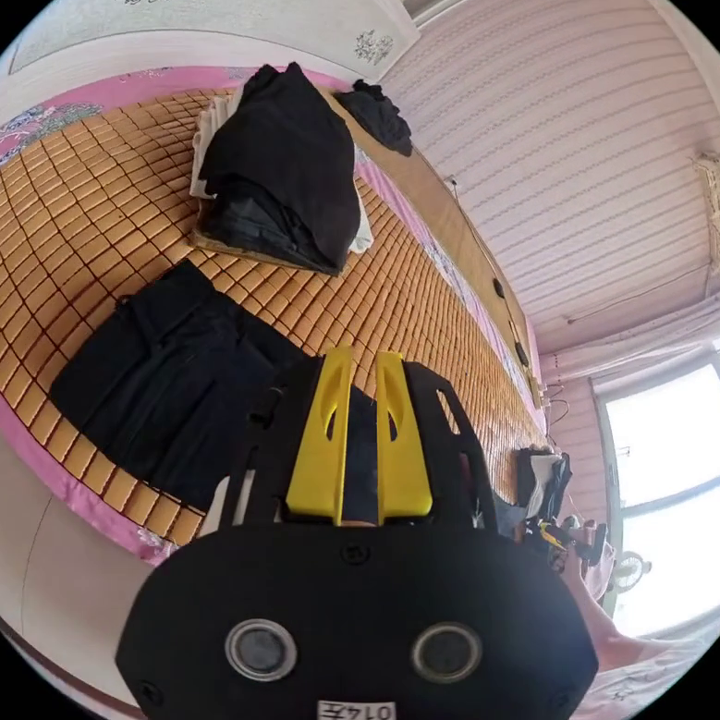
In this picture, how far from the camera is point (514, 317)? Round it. Roughly 161 centimeters.
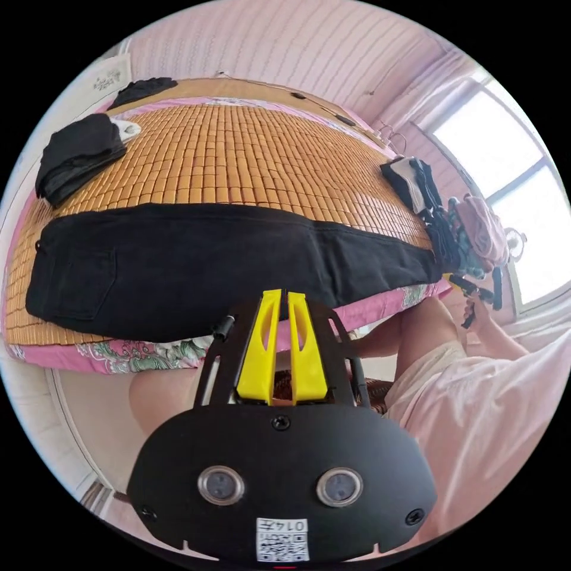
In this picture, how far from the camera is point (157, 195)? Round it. Roughly 23 centimeters.
